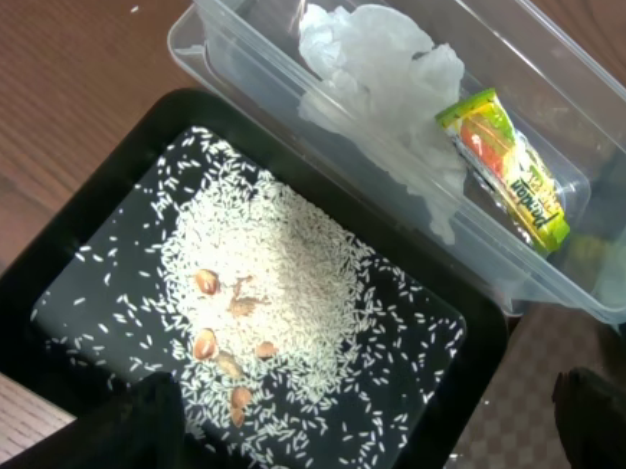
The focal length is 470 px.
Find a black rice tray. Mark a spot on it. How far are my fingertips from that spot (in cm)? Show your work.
Where the fingertips would meet: at (361, 395), depth ≈ 9.5 cm
Black rice tray: at (194, 278), depth ≈ 30.1 cm
Forward = object depth − fingertip depth = 30.1 − 9.5 = 20.6 cm
Right of the fingertips ≈ -10.9 cm
Down from the fingertips ≈ -0.3 cm
Total distance = √(forward² + right² + down²) = √(20.6² + (-10.9)² + (-0.3)²) = 23.3 cm
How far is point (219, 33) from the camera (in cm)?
25.9
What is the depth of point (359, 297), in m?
0.330
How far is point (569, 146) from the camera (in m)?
0.366
